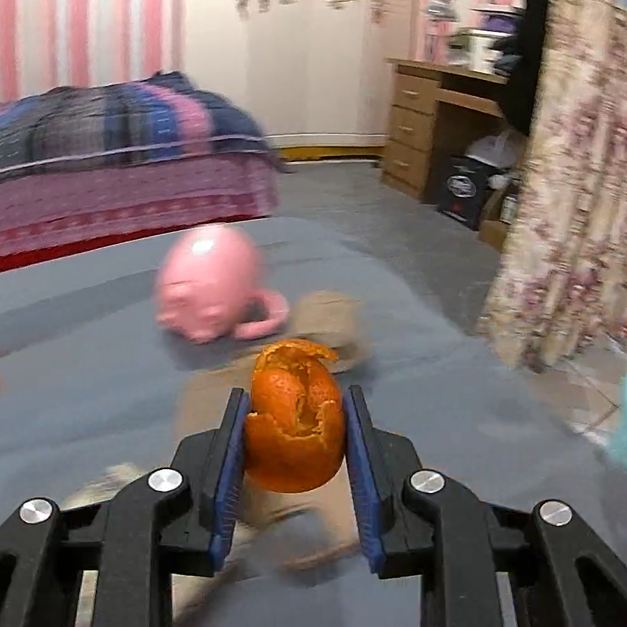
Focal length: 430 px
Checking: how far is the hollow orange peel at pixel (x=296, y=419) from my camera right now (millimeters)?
112 mm
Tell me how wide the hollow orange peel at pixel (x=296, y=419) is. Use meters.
0.026 m
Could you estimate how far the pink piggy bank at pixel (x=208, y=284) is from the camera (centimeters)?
31.3 cm
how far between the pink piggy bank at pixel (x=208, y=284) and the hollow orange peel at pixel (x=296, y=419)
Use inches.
8.5 in
